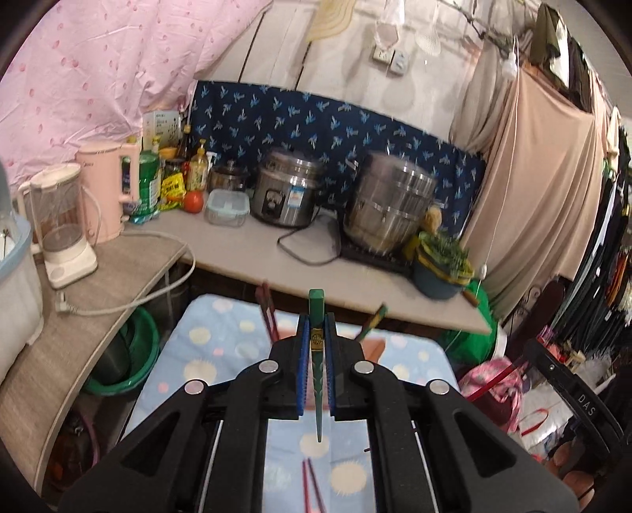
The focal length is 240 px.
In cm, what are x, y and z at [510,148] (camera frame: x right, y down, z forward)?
(89.3, -49.7, 76.8)

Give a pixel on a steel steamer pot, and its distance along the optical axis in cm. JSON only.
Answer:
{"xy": [389, 205], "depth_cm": 72.7}

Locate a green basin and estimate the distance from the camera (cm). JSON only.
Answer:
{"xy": [134, 355], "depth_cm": 52.6}

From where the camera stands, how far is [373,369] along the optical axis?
0.252 feet

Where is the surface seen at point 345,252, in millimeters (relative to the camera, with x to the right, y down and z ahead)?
(94, -11, 807)

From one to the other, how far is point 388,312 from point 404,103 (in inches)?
38.67

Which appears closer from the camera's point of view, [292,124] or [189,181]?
[189,181]

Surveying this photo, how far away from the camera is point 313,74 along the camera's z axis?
2.977ft

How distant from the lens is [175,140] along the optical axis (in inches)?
34.67

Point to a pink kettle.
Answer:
[111,190]

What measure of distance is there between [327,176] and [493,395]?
1.28 metres

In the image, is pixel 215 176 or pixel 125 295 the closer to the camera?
pixel 125 295

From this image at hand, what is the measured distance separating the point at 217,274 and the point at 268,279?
20.3 cm

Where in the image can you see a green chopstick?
[317, 355]

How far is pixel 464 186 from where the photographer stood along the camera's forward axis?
0.96 metres

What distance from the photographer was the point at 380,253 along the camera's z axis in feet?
2.71

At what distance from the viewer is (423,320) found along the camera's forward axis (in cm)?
66.9

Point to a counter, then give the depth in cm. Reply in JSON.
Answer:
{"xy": [245, 253], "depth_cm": 67.8}

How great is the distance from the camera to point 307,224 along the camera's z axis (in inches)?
36.81

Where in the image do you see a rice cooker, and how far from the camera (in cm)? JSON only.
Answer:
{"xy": [286, 193], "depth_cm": 79.7}

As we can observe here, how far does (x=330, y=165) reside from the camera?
3.394ft

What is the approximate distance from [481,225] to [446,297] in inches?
19.04

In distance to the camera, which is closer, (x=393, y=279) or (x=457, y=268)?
(x=457, y=268)
